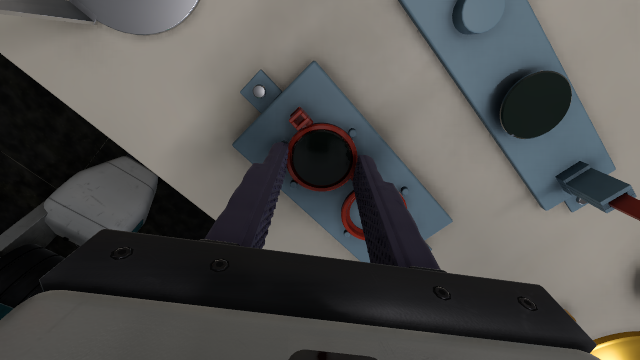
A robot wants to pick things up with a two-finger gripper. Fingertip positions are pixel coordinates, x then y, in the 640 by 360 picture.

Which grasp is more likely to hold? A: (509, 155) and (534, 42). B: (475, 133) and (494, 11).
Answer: A

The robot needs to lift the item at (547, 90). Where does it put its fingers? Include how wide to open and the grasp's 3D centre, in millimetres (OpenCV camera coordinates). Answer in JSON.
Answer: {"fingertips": [[501, 147], [547, 52]], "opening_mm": 68, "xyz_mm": [147, -56, 200]}

